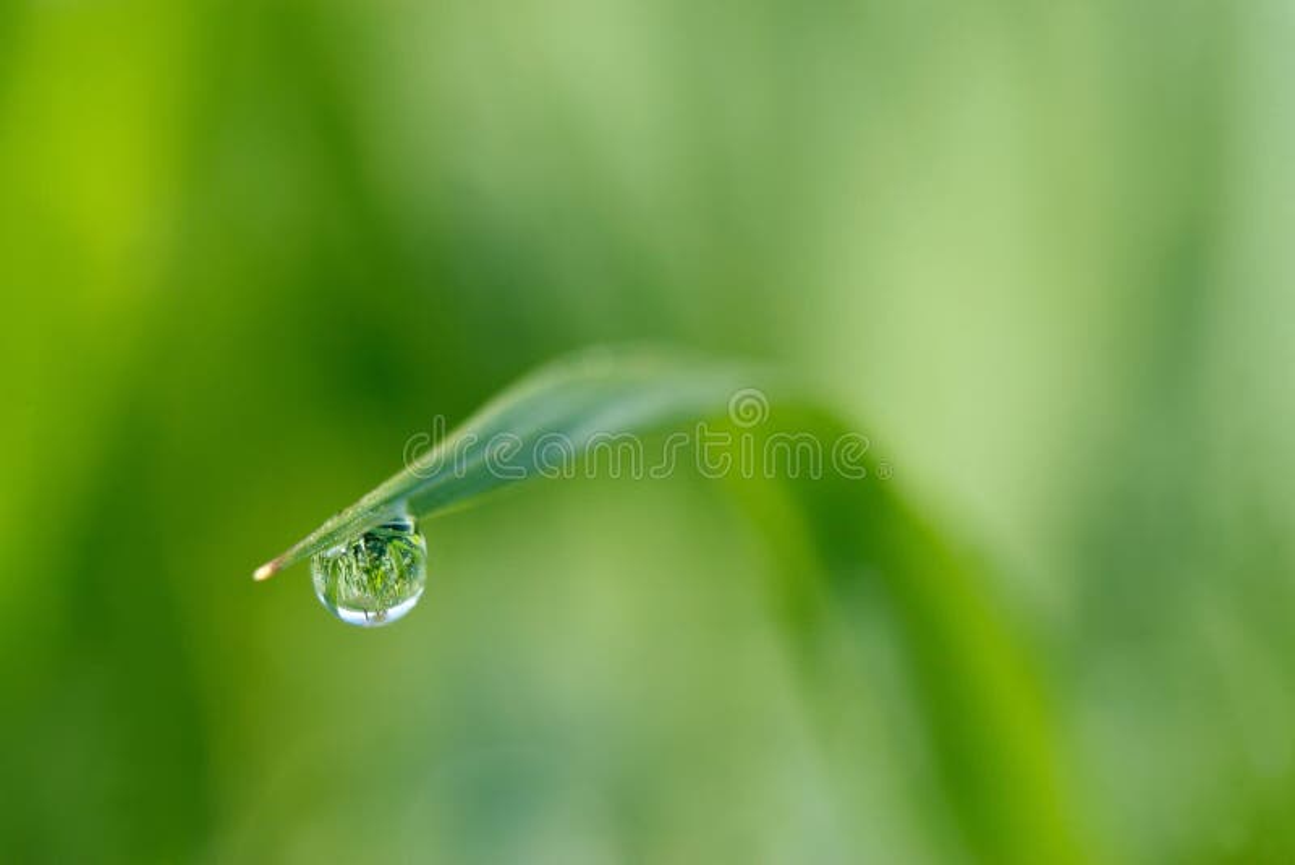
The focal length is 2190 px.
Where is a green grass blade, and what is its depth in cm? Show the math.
Location: (531, 418)
Endpoints: (254, 574), (769, 374)
Span in the image = √((769 − 254)² + (574 − 374)²) = 552 px
Actual span ≈ 1.4 cm
Distance = focal length × actual span ÷ span in the image = 2190 × 1.4 ÷ 552 = 5.6 cm
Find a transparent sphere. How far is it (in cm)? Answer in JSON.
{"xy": [373, 574], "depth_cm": 5.4}
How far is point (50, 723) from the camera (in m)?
0.072
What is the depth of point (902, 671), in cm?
6.0
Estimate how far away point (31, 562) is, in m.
0.071
